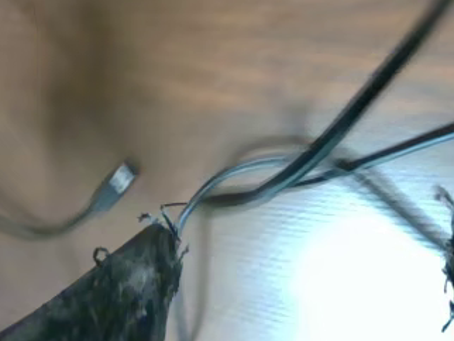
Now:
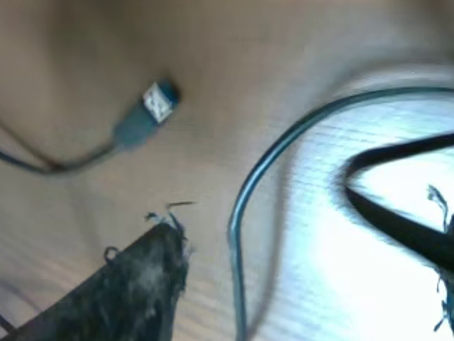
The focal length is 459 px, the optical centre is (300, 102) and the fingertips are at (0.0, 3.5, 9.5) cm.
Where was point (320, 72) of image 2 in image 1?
[223, 151]
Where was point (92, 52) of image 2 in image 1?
[78, 145]
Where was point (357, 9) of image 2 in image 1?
[243, 114]
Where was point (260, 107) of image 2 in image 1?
[189, 175]
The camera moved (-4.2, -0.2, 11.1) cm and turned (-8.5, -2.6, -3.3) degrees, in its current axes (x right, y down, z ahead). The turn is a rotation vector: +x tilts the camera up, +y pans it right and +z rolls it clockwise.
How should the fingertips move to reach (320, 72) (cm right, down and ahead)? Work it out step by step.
Match in image 1: (223, 151)
Lens distortion: small
With the camera's turn undone = (223, 151) rotated by (8.5, 2.6, 3.3) degrees = (244, 79)
Disparity in x = 244 - 320 = -76 px
Pixels from centre = 244 - 300 = -56 px
Depth = (focal length * move right - pixels from centre * move ahead) / disparity = (459 * (-4.2) - (-56) * 11.1) / (-76) = (-1927.8 - (-621.6)) / (-76) = -1306.2 / (-76) = 17.2 cm
Right of the camera = (x - centre x) * depth / focal length = (320 - 300) * 17.2 / 459 = 0.7 cm
Down from the camera = (y - centre y) * depth / focal length = (72 - 102) * 17.2 / 459 = -1.1 cm
From the fingertips = (right, down, depth) - fingertips = (0.7, -1.1, 17.2) - (0.0, 3.5, 9.5) = (0.7, -4.6, 7.7) cm
Is that point where the fingertips would close? no
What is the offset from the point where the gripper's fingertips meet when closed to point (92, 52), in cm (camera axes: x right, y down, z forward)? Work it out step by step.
Match in image 1: (78, 145)
Lens distortion: small, but the point shifts too little to triangulate reliably
Depth ~ 22.5 cm
Right of the camera = (x - centre x) * depth / focal length = (92 - 300) * 22.5 / 459 = -10.2 cm
Down from the camera = (y - centre y) * depth / focal length = (52 - 102) * 22.5 / 459 = -2.5 cm
From the fingertips = (right, down, depth) - fingertips = (-10.2, -2.5, 22.5) - (0.0, 3.5, 9.5) = (-10.2, -6.0, 13.0) cm
Is that point where the fingertips would close? no
